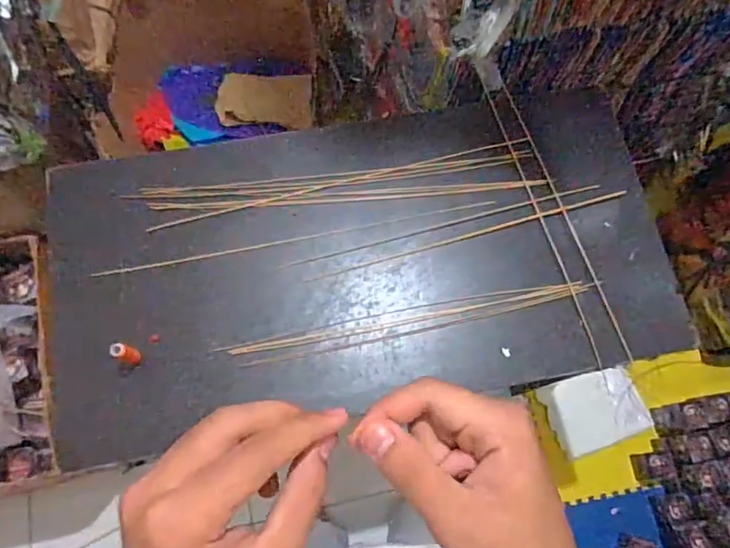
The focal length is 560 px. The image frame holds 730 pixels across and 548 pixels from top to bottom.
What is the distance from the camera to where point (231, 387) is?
2.207ft

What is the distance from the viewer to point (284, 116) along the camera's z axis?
4.800ft

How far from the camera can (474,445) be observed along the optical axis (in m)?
0.277

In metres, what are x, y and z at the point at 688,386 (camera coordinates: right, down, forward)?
(0.805, 0.281, 1.383)

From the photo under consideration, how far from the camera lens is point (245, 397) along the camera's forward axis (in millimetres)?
669

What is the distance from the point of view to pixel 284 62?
159.6 centimetres

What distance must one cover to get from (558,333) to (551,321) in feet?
0.058

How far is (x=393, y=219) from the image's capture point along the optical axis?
74.3 cm

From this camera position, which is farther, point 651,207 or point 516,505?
point 651,207

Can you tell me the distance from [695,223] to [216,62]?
4.352 feet

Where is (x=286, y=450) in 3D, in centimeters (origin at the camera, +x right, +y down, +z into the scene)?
(-3.6, 8.1, 25.4)

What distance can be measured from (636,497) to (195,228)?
1.200m

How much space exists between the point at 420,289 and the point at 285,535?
0.494 meters

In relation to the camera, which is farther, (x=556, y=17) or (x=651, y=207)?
(x=651, y=207)

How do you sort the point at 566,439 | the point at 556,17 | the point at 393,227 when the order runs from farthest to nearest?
the point at 566,439, the point at 556,17, the point at 393,227

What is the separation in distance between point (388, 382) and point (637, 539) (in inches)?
37.74

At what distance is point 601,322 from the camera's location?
0.710 meters

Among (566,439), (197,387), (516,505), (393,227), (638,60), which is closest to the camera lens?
(516,505)

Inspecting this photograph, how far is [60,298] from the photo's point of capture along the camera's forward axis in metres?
0.697

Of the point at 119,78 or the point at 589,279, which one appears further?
the point at 119,78

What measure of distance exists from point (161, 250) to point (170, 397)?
19.0cm

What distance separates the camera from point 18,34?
0.787 metres

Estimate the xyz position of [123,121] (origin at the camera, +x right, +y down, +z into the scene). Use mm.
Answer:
(-653, -411, 1501)
